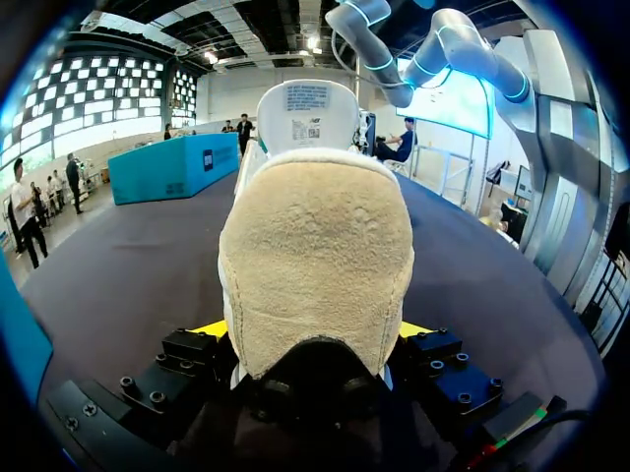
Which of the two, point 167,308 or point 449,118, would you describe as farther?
point 449,118

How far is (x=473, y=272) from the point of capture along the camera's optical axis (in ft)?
0.645

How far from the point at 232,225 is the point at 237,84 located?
22.839ft

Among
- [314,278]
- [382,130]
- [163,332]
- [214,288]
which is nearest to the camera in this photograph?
[314,278]

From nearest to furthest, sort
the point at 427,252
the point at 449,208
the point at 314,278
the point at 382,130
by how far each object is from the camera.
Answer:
the point at 314,278 < the point at 427,252 < the point at 449,208 < the point at 382,130

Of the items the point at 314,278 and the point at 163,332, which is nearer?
the point at 314,278

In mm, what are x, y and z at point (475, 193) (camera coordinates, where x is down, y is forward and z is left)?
(-745, 2462, -2539)

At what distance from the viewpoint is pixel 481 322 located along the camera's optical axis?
131mm

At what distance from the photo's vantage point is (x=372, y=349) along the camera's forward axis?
0.210 ft

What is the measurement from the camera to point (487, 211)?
214.9 centimetres

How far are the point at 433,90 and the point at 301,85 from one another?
2.090 meters

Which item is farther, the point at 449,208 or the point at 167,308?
the point at 449,208

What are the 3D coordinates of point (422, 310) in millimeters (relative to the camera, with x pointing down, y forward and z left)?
(59, 152, -93)

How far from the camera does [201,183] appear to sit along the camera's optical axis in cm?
44.2

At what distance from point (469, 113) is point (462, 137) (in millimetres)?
1544

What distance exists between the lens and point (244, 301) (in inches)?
2.39

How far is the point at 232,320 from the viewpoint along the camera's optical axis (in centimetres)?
6.4

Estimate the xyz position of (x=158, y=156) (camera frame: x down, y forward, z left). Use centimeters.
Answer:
(-18.9, 34.4, 34.7)

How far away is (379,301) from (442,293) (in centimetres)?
15.3

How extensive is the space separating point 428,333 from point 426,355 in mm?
16

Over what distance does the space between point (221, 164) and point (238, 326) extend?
0.611 meters

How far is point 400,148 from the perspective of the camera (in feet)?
9.629

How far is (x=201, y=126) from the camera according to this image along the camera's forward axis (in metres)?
4.798
